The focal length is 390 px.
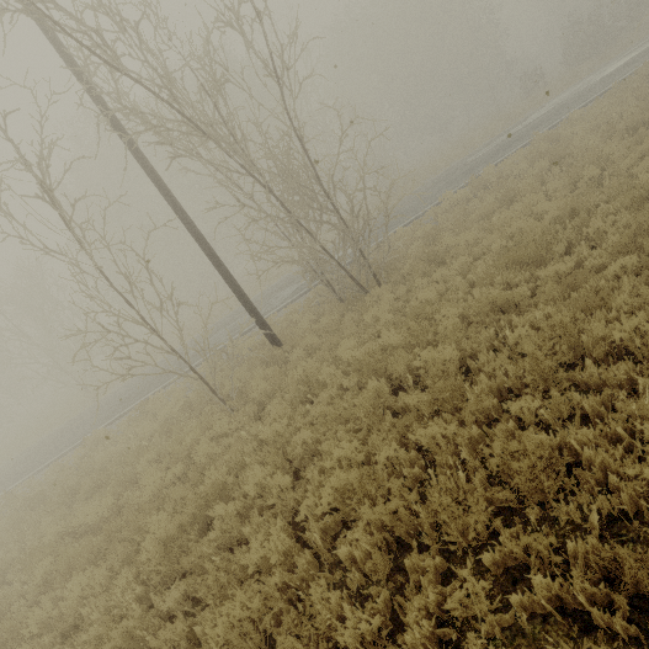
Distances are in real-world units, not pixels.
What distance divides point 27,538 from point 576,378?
44.8 feet

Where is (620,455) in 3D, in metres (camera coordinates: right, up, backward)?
(2.87, -1.27, -3.63)

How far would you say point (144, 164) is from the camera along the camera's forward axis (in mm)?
10002

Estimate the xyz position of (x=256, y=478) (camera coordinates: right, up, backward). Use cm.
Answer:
(-108, -249, -631)

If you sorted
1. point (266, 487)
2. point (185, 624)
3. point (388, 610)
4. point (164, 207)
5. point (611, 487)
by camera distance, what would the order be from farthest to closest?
point (164, 207)
point (266, 487)
point (185, 624)
point (388, 610)
point (611, 487)

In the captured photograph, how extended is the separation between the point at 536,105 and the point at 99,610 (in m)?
34.6

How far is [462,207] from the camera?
1397 centimetres

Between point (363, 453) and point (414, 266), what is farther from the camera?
point (414, 266)

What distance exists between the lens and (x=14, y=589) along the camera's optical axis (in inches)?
338

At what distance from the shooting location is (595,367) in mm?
4572

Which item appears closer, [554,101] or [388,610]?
[388,610]

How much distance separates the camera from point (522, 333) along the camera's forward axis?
5.69 meters

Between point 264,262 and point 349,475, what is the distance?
112ft

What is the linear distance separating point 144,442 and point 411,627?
10.3 m

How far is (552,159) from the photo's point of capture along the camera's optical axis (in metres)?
12.7

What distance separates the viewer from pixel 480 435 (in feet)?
15.8

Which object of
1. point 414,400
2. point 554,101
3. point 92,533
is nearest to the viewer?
point 414,400

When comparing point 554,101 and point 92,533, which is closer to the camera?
point 92,533

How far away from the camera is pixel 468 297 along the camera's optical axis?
26.2 feet

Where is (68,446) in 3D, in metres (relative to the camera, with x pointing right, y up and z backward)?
(-11.10, -5.35, -17.54)

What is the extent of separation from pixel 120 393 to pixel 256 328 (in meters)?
9.31
